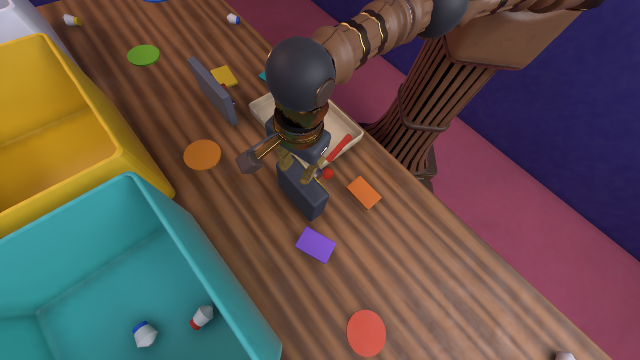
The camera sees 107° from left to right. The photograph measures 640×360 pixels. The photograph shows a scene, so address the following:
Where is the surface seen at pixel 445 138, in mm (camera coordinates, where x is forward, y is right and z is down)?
(1753, 928, -307)

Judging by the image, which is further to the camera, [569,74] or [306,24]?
[306,24]

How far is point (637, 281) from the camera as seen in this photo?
4.726ft

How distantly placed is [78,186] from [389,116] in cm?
115.3

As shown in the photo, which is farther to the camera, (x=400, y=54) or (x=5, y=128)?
(x=400, y=54)

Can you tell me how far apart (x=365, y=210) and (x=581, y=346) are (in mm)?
602

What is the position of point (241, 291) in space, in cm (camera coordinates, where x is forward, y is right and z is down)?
(49.7, -16.5, 23.4)

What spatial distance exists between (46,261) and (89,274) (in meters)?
0.13

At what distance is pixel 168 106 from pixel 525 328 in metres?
1.15

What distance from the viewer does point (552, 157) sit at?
1526 millimetres

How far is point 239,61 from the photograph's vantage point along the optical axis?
0.85m

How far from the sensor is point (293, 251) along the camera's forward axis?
595mm

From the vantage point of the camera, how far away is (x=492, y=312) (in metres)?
0.58

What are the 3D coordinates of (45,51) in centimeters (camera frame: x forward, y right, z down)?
(54.5, -63.2, -29.6)

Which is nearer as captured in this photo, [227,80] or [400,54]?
[227,80]

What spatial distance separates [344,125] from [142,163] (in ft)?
1.78

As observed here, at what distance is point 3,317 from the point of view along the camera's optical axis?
424 millimetres

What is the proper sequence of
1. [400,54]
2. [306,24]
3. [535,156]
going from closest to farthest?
[535,156], [400,54], [306,24]

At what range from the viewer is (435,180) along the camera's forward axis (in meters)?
1.59

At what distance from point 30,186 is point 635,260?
2.90m

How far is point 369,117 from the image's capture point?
5.779 ft

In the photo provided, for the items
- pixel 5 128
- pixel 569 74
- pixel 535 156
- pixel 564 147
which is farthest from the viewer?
pixel 535 156

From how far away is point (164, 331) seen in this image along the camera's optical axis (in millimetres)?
489
